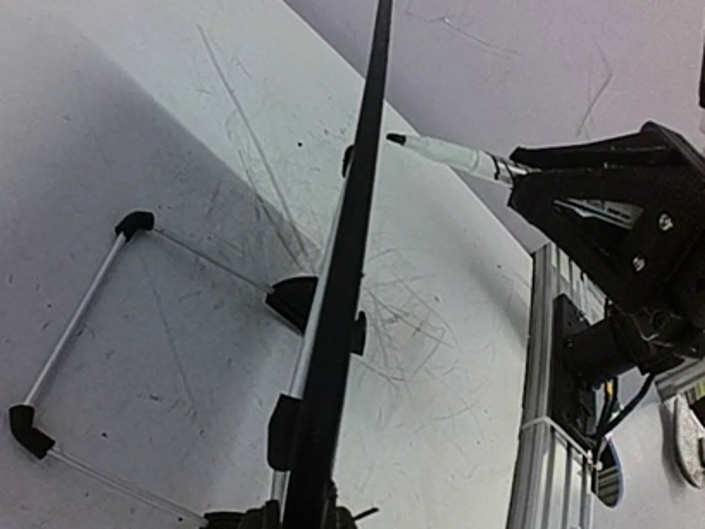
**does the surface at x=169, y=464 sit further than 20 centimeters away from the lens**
Yes.

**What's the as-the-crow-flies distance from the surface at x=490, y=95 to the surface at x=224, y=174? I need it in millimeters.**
372

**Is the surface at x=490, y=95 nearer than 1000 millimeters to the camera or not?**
Yes.

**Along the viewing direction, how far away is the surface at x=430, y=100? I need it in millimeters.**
670

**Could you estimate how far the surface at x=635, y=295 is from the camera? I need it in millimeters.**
232

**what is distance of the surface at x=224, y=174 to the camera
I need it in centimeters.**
40

